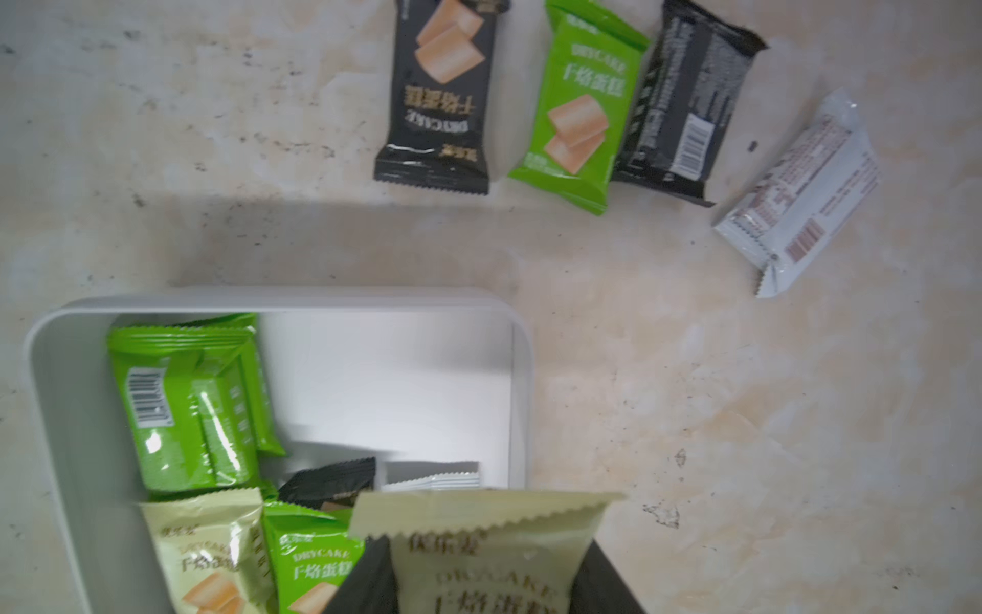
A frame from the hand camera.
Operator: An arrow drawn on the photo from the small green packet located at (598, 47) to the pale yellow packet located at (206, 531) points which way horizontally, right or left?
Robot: left
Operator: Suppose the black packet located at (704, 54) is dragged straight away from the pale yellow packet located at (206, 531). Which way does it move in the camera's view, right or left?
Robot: right
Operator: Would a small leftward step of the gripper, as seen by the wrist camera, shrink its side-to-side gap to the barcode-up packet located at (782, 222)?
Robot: no
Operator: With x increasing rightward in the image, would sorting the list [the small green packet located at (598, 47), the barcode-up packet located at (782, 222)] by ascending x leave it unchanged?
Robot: yes
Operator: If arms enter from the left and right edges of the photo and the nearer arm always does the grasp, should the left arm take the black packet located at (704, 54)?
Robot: no
